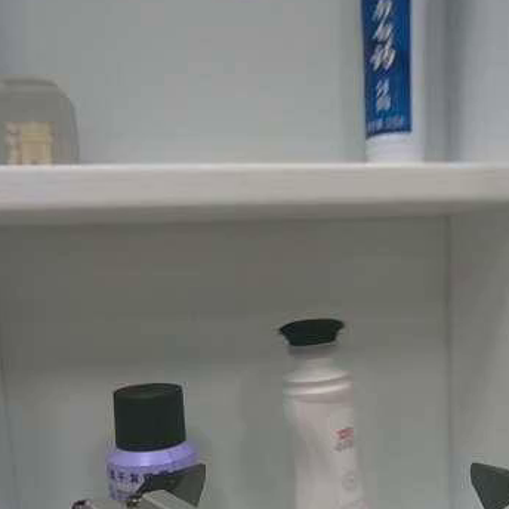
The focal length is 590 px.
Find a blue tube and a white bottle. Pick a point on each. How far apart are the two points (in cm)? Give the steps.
Blue tube: pixel (389, 67), depth ~ 32.5 cm
White bottle: pixel (321, 423), depth ~ 31.7 cm
Difference across the image ~ 20.2 cm
Depth difference = 32.5 - 31.7 = 0.8 cm
Straight-line distance = sqrt(difference across the image**2 + depth difference**2) = sqrt(20.2**2 + 0.8**2) = 20.2 cm
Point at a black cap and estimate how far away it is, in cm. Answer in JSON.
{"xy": [150, 435], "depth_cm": 28.6}
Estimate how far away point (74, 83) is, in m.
0.31
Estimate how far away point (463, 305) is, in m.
0.36
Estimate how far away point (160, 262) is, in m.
0.34
